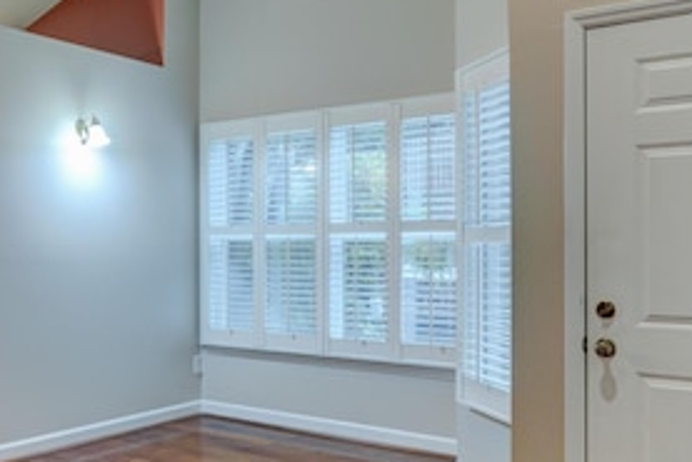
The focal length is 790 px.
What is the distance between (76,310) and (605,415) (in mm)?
3067

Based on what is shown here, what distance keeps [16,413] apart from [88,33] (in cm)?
295

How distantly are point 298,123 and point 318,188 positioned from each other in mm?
461

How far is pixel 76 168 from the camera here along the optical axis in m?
4.76

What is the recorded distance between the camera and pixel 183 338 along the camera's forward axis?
5646mm

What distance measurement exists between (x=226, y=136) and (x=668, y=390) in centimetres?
345

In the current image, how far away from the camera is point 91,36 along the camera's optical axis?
5.76 m

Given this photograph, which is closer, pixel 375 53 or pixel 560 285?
pixel 560 285

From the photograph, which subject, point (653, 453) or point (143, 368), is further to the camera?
point (143, 368)

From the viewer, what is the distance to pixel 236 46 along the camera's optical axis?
5.62 meters

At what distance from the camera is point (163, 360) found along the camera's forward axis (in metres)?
5.46

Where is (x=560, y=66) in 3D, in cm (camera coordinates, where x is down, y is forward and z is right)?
(-61, 325, 77)

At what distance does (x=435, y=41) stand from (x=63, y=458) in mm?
3294

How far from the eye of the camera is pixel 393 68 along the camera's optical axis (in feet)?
16.5

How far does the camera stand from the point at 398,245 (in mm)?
4952

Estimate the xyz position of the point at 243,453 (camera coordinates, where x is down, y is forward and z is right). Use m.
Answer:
(1.35, 4.75, -0.63)

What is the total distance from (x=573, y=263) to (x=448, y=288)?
5.24 ft

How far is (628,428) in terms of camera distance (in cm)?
314

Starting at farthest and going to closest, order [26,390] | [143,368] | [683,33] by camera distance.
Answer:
[143,368] → [26,390] → [683,33]

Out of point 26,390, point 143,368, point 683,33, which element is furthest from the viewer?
point 143,368

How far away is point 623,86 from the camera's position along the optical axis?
10.4 ft

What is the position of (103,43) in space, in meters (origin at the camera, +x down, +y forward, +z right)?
(-1.40, 5.70, -1.80)

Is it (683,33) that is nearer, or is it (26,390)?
(683,33)
